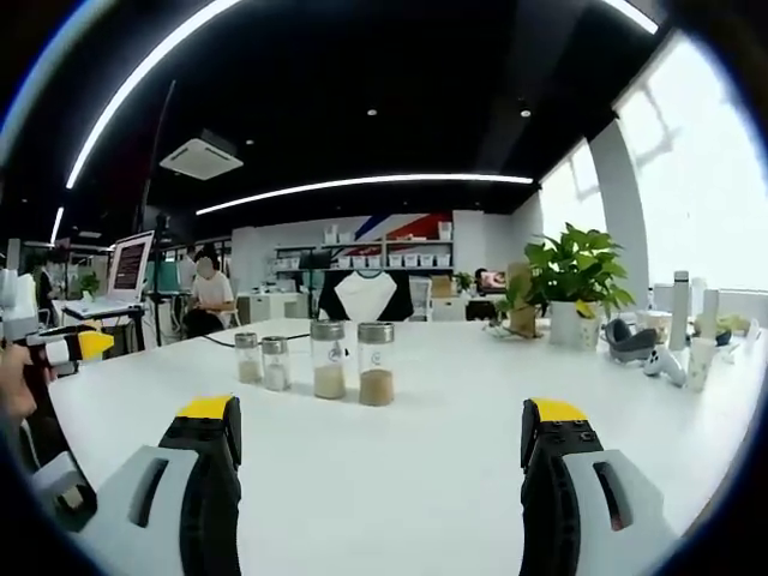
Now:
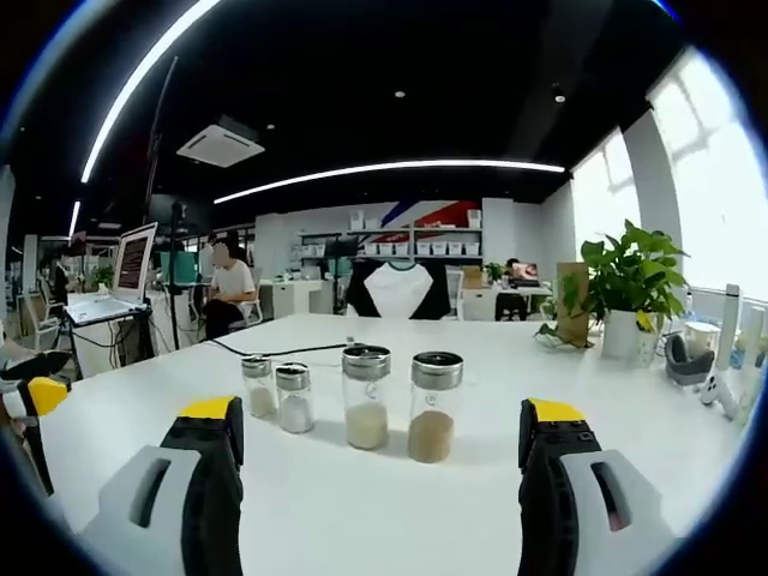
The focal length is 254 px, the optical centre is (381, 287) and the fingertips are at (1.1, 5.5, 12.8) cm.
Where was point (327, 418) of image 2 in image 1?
[300, 381]
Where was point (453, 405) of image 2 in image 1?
[393, 361]
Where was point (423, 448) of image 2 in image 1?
[371, 393]
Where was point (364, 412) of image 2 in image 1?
[327, 366]
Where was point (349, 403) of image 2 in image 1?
[316, 365]
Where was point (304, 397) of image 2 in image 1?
[282, 363]
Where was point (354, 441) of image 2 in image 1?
[320, 392]
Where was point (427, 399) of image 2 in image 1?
[373, 358]
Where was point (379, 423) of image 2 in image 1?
[338, 377]
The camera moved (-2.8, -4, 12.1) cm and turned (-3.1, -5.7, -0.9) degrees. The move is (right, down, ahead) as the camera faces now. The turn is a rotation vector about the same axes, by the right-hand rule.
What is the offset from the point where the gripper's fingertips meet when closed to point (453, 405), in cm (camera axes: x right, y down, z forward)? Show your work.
Same point in image 1: (393, 361)
Lens distortion: too large to triangulate
Estimated depth ~ 23.5 cm
Right of the camera ~ 7.4 cm
Down from the camera ~ 12.1 cm
Offset = (right, down, depth) - fingertips = (7.4, 12.1, 23.5) - (1.1, 5.5, 12.8) = (6.3, 6.6, 10.7) cm
Between the fingers? no
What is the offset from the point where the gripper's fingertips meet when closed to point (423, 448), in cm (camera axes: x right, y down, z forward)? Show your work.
Same point in image 1: (371, 393)
Lens distortion: too large to triangulate
Estimated depth ~ 23.7 cm
Right of the camera ~ 4.6 cm
Down from the camera ~ 17.7 cm
Offset = (right, down, depth) - fingertips = (4.6, 17.7, 23.7) - (1.1, 5.5, 12.8) = (3.5, 12.2, 10.9) cm
Between the fingers? no
